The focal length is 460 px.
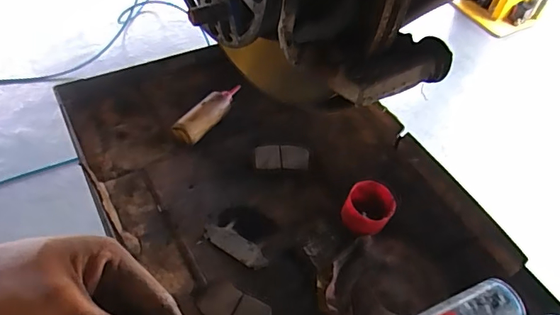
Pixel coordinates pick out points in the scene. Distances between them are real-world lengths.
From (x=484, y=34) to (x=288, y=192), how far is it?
1.842 metres

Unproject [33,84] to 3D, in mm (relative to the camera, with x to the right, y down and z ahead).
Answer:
(-946, -282, 1783)

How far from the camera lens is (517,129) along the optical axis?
1.999 metres

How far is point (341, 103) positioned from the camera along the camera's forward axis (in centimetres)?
75.5

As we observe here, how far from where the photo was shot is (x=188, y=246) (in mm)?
617

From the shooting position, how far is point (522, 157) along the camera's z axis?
196.1 centimetres

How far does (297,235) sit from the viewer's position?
643 millimetres

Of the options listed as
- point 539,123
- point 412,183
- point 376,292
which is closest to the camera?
point 376,292

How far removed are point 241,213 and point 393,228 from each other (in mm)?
229

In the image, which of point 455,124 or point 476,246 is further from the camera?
point 455,124

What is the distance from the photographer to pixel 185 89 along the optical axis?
2.576 feet

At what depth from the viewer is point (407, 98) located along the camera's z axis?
6.247 feet

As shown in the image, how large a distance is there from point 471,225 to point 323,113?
0.277 m

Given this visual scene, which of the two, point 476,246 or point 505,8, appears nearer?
point 476,246

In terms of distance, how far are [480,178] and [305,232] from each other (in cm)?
145.2

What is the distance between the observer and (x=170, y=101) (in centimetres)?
77.4

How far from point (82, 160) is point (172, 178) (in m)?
0.136

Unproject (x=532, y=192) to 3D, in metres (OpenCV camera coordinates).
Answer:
(1.043, 0.145, 1.922)

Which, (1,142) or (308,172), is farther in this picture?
(1,142)

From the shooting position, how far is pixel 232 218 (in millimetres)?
648

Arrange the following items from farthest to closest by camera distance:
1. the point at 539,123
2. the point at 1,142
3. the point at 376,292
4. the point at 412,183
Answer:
the point at 539,123 → the point at 1,142 → the point at 412,183 → the point at 376,292

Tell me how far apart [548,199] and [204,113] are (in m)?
1.753

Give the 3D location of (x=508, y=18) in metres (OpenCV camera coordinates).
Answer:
(1.079, -0.657, 2.190)
